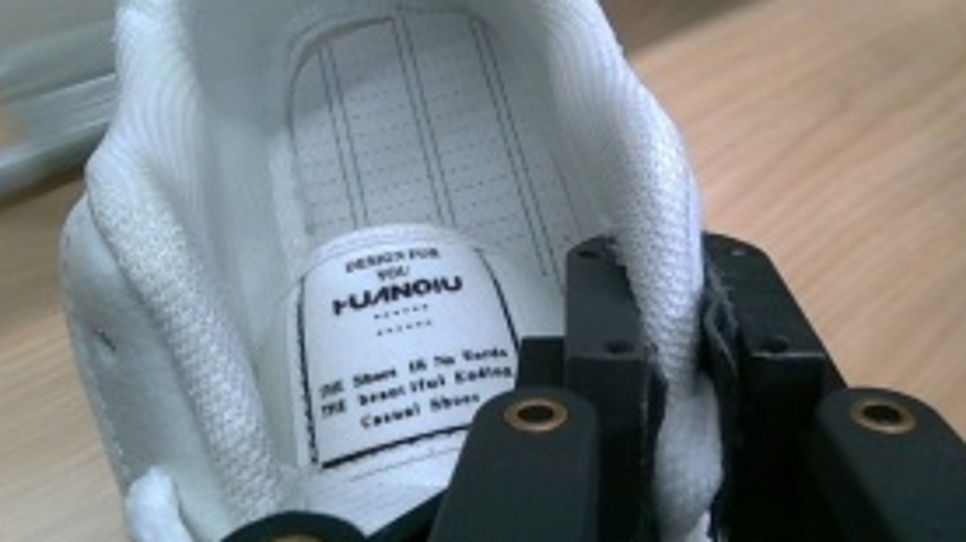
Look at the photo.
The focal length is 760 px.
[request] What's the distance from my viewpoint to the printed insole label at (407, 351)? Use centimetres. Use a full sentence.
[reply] The printed insole label at (407, 351) has a depth from the camera of 12 cm.
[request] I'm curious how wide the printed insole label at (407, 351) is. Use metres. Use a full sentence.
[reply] A gripper closing on the printed insole label at (407, 351) needs an opening of about 0.04 m.
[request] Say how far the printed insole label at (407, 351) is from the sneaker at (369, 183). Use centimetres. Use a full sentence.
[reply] Going straight from the printed insole label at (407, 351) to the sneaker at (369, 183) covers 5 cm.
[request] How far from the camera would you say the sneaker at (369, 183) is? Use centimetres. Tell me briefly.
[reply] The sneaker at (369, 183) is at a depth of 16 cm.
